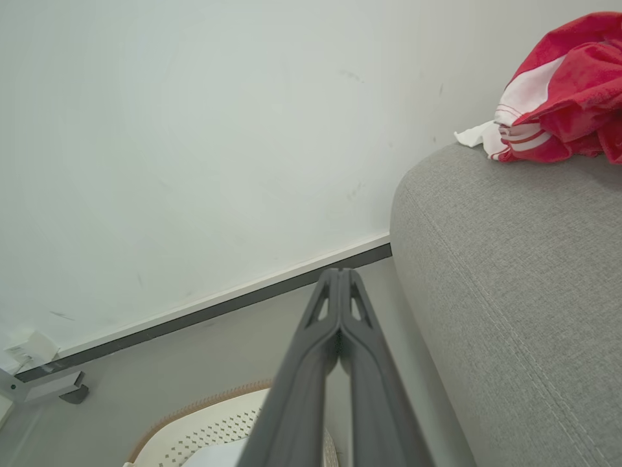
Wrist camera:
**Tell me if the point at (139, 59) is nearer to the camera than 40 cm.**
no

**closest to cam between the point at (210, 52) and the point at (416, 298)?**
the point at (416, 298)

**The point at (370, 127) is further than the point at (530, 323) by how much?**
~44.7 cm

**Camera-to-point at (392, 306) range?**
~67.7 cm

**Compute the depth of the point at (291, 124) in camera coordinates.**
~63.7 cm

**Please give distance of the point at (210, 52) from the point at (392, 306).**
~59.4 cm

**What's the length of the vector from the point at (416, 298) to the point at (370, 127)?**
~40.6 cm

